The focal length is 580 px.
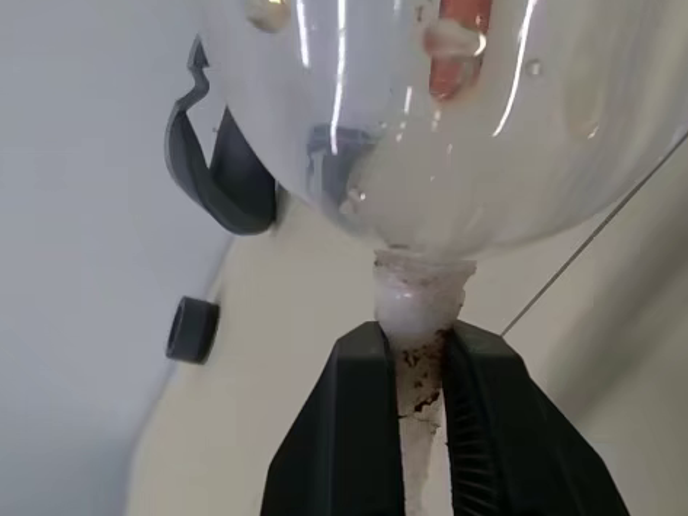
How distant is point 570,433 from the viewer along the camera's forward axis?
0.221 ft

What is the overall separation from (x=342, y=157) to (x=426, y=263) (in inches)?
0.74

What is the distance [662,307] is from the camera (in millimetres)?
122

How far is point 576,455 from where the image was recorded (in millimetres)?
65

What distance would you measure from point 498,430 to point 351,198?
34mm

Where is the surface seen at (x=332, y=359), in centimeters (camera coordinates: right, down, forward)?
(-0.2, 1.4, 8.0)

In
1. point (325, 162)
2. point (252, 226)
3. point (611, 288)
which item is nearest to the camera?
point (325, 162)

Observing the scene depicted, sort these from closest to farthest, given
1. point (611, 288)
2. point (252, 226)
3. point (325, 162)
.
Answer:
point (325, 162)
point (611, 288)
point (252, 226)

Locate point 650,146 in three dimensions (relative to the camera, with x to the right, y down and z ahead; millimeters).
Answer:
(41, -15, 76)

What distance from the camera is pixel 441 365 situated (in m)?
0.091

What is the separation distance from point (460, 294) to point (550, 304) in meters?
0.079

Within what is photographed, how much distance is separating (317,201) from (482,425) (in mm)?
36

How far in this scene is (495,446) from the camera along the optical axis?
65mm

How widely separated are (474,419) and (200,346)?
0.512 m

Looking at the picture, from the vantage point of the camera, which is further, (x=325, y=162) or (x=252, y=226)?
(x=252, y=226)

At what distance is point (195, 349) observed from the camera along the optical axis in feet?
1.833

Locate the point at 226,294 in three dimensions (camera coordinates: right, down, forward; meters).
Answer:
(-0.117, 0.036, 0.573)

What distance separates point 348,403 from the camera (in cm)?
6.9

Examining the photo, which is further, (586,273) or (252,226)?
(252,226)

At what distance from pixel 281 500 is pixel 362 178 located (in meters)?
0.040

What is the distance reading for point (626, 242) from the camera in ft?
0.452

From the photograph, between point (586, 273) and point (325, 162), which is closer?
point (325, 162)

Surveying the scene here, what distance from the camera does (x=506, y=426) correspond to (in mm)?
67
